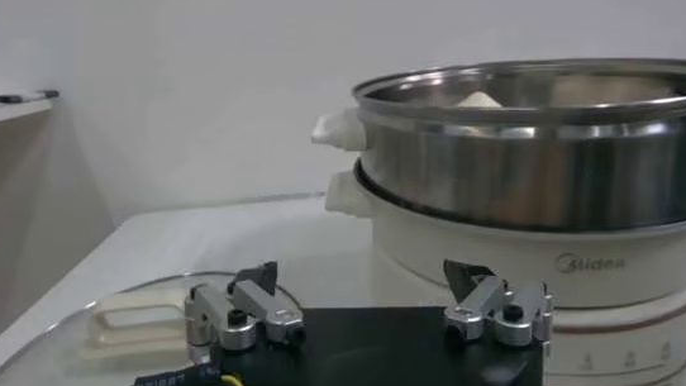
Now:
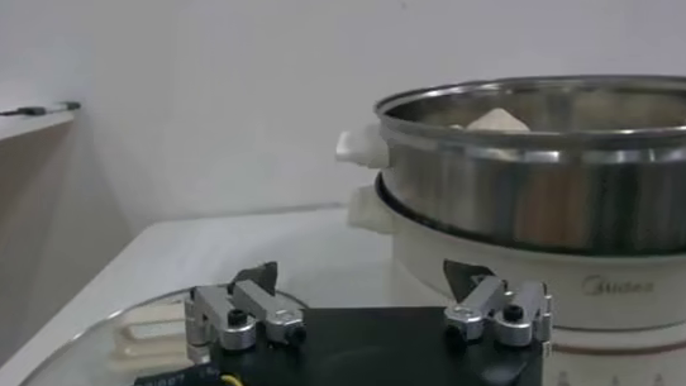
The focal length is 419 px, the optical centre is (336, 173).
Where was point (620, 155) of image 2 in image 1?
[595, 129]
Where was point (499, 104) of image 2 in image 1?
[479, 88]
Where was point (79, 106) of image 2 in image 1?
[57, 95]
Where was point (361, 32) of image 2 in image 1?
[344, 18]
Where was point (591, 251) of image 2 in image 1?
[567, 228]
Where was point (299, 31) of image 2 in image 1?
[281, 17]
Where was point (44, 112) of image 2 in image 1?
[21, 100]
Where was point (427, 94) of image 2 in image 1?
[407, 78]
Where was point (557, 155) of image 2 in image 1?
[533, 131]
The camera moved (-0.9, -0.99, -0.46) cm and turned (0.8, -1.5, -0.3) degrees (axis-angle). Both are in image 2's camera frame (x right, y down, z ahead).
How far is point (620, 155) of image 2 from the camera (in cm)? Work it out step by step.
In image 1: (595, 129)
Lens distortion: small
With the camera's turn undone = (595, 129) rotated by (-0.8, 1.5, 0.3) degrees = (610, 136)
Disparity in y = 136 - 155 = -19 px
Pixels from centre = 136 - 173 = -37 px
Depth = (focal length · move down - pixels from centre · move ahead) / disparity = (419 · (-0.99) - (-37) · (-0.46)) / (-19) = (-414.81 - 17.02) / (-19) = -431.83 / (-19) = 22.7 cm
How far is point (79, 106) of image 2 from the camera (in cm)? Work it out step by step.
In image 1: (57, 95)
Lens distortion: small
With the camera's turn undone = (57, 95) rotated by (-0.8, 1.5, 0.3) degrees = (74, 101)
Disparity in x = 74 - 79 = -5 px, too small to triangulate
Estimated depth ≈ 73.3 cm
